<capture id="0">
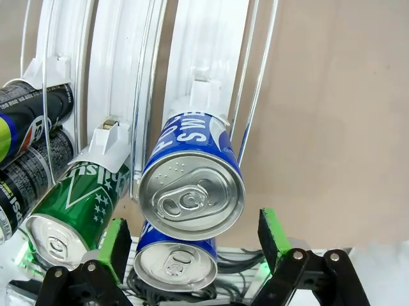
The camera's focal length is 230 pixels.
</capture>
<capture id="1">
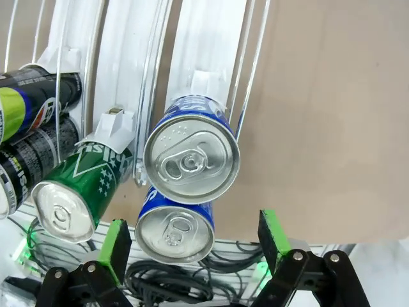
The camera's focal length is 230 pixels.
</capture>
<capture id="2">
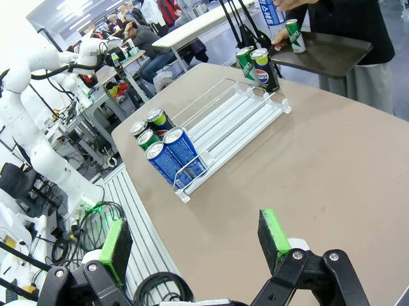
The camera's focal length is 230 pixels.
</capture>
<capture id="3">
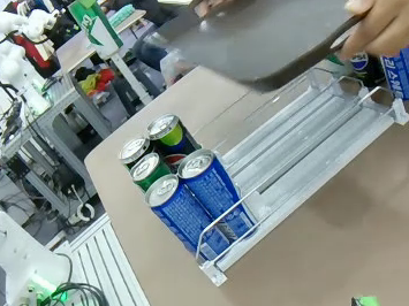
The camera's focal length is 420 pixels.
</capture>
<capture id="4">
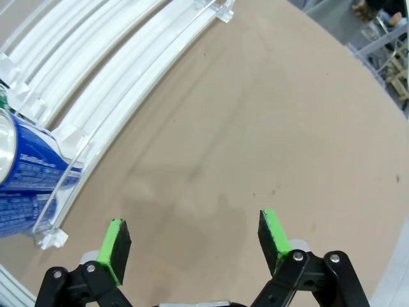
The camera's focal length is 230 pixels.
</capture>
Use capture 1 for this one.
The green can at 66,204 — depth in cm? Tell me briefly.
About 13.0 centimeters.

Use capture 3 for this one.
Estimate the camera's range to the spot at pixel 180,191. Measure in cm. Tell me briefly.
50.3 centimeters.

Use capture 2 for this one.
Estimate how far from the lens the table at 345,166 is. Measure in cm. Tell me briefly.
The table at 345,166 sits about 41.7 centimeters away.

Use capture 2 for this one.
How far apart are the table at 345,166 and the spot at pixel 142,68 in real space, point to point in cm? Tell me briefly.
Close to 299.4 centimeters.

